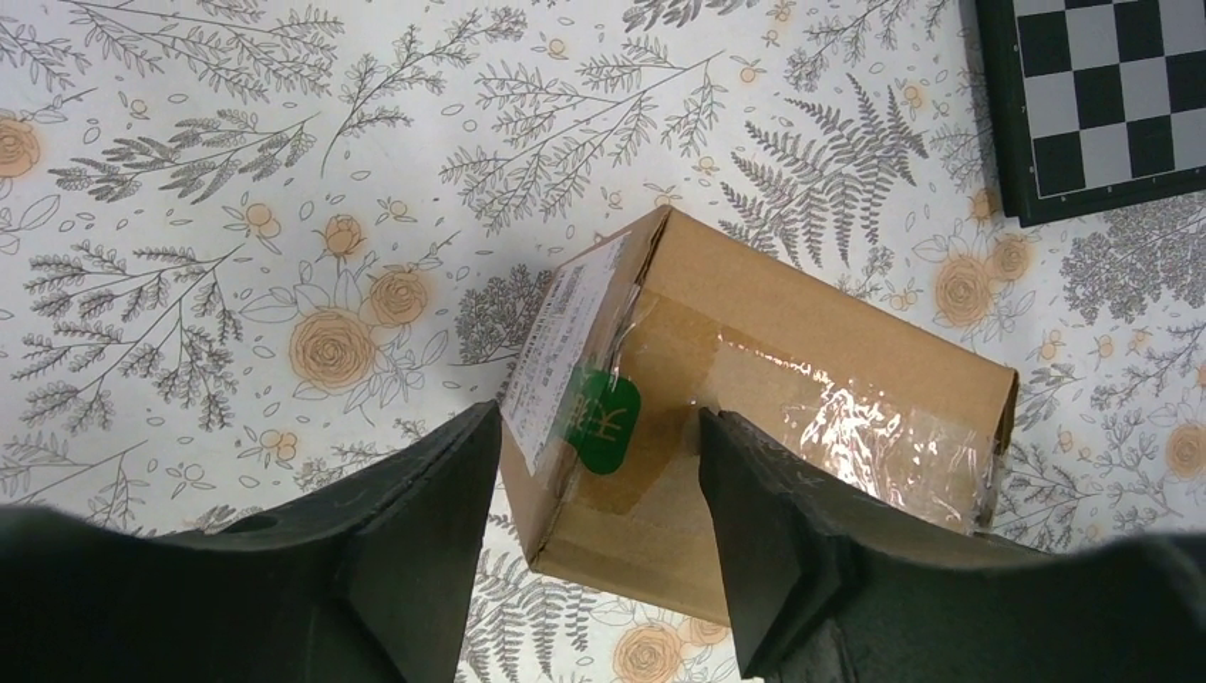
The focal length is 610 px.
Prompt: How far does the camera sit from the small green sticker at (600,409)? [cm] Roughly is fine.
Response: 15 centimeters

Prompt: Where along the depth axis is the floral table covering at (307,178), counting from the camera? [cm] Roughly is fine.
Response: 29 centimeters

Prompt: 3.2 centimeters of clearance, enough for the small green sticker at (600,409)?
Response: Yes

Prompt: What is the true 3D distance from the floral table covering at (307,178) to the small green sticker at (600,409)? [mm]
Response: 225 millimeters

